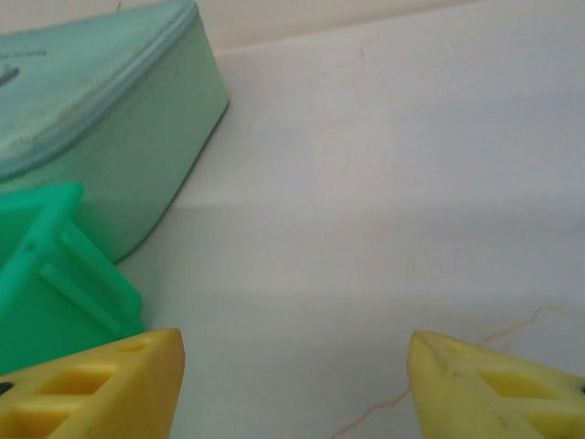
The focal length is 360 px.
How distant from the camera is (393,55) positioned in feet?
1.107

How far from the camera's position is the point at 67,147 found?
17.6cm

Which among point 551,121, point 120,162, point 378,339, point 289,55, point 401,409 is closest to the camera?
point 401,409

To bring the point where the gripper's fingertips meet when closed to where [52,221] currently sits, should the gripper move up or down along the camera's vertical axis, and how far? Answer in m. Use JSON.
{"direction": "up", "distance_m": 0.033}

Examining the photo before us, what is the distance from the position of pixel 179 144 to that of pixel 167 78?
45 millimetres

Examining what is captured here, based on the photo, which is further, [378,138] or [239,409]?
[378,138]

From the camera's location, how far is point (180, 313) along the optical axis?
0.623ft

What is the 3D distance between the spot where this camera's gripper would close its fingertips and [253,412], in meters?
0.073

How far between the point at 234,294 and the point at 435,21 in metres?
0.353

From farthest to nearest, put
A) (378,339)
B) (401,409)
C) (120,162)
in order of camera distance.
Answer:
(120,162)
(378,339)
(401,409)

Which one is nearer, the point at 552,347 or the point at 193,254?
the point at 552,347

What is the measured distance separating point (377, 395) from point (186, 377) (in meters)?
0.086

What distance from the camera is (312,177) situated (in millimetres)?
242

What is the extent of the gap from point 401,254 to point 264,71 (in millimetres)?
269

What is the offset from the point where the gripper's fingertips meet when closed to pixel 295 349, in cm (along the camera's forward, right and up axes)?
(6.9, 0.1, -2.5)

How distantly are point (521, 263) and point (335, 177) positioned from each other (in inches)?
4.58

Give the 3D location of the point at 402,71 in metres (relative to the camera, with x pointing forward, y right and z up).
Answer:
(0.314, 0.098, 0.130)

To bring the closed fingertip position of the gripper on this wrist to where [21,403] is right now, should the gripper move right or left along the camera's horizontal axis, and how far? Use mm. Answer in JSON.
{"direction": "left", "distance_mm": 46}

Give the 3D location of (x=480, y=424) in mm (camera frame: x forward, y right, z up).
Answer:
(60, 32, -35)

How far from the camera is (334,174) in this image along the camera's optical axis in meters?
0.240

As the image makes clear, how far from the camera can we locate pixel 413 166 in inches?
8.99

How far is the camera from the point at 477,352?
0.077 metres

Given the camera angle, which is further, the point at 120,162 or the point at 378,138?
the point at 378,138

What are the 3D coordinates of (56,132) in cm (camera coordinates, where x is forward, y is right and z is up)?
(17.1, -11.3, 4.2)

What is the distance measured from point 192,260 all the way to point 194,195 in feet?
0.197

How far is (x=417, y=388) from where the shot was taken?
8.8 cm

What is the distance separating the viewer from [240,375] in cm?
16.0
